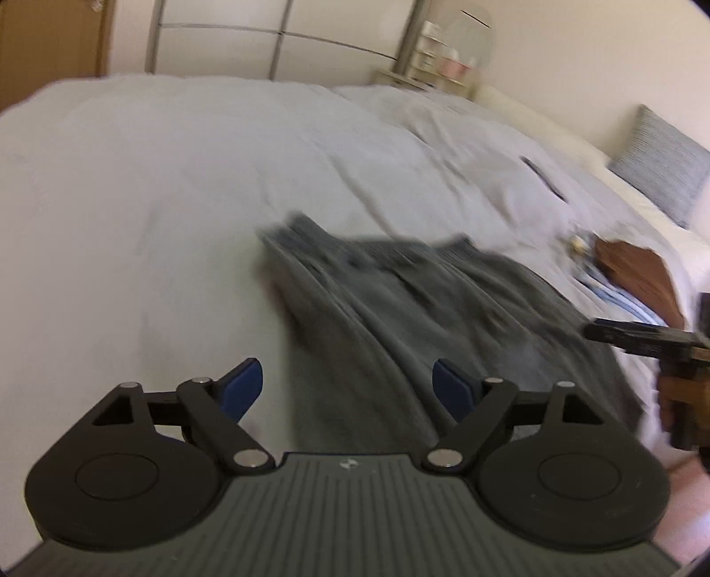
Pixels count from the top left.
Q1. Tell me how much more distant the spot at pixel <363, 57> is than the spot at pixel <450, 60>. In centimetres, please.
A1. Roughly 26.0 centimeters.

Q2. Tell me how much more distant the spot at pixel <573, 352> is than the spot at pixel <123, 290>. In centimetres, please.
A2. Roughly 7.3 centimeters.

Q3. Tell me how much more distant the spot at pixel <368, 35> is than the spot at pixel <311, 338>. In centimetres, please.
A3. Roughly 146.0 centimeters.

Q4. Depth reading at the spot at pixel <489, 349>, in centimetres?
A4. About 24.8 centimeters.

Q5. I want to know how far the spot at pixel <123, 290> is from the spot at pixel <311, 338>. In centimetres, please.
A5. I'd say 15.1 centimeters.

